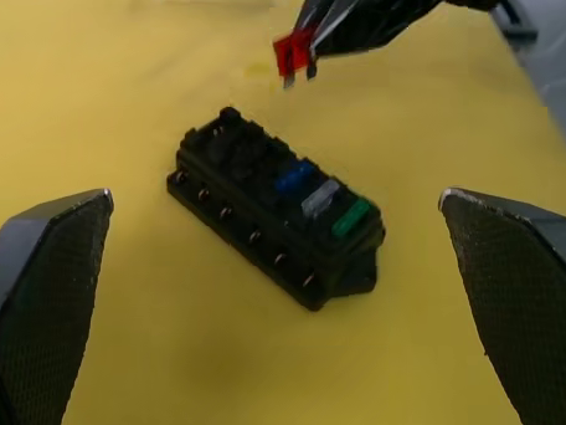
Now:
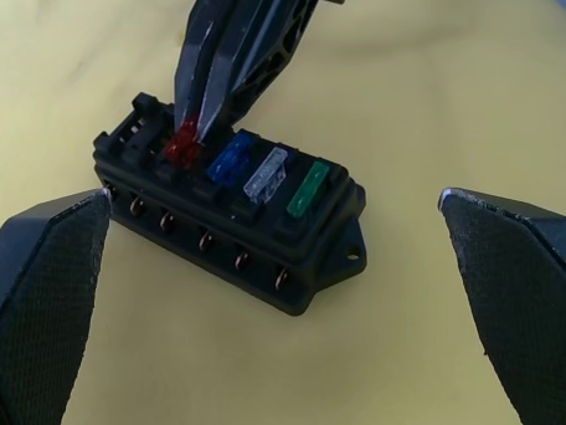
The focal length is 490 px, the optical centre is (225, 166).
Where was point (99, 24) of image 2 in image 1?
[180, 38]
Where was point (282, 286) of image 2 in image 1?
[308, 285]
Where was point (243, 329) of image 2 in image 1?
[269, 314]
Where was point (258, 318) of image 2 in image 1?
[283, 308]
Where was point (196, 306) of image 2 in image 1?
[233, 287]
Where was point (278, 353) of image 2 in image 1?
[295, 338]
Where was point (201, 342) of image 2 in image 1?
[233, 316]
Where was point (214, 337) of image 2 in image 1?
[244, 314]
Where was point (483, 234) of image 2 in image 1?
on the gripper
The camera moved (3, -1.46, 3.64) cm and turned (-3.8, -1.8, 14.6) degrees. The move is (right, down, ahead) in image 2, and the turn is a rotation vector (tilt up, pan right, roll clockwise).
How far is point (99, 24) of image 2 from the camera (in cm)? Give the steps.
In image 1: (180, 38)
Lens distortion: small
Without the rotation = (180, 38) rotated by (3.8, 1.8, -14.6) degrees = (159, 17)
Parallax in x = 159 - 99 = 60 px
Pixels from centre = 159 - 225 = -66 px
Depth = (focal length * move right - pixels from centre * move ahead) / parallax = (490 * 3 - (-66) * 3.64) / 60 = (1470 - (-240.24)) / 60 = 1710.24 / 60 = 28.5 cm
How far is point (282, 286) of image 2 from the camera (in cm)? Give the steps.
In image 1: (308, 285)
Lens distortion: small
Without the rotation = (308, 285) rotated by (3.8, 1.8, -14.6) degrees = (346, 226)
Parallax in x = 346 - 282 = 64 px
Pixels from centre = 346 - 225 = 121 px
Depth = (focal length * move right - pixels from centre * move ahead) / parallax = (490 * 3 - 121 * 3.64) / 64 = (1470 - 440.44) / 64 = 1029.56 / 64 = 16.1 cm
